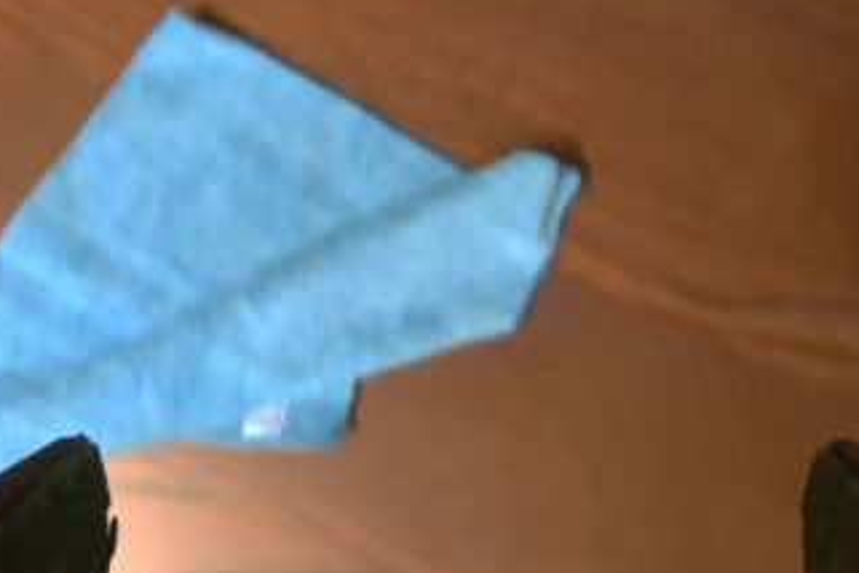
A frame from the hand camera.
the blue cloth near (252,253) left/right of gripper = left
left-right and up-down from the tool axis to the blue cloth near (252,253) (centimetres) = left 10.8 / down 15.8
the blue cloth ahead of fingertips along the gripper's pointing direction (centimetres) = 34.8
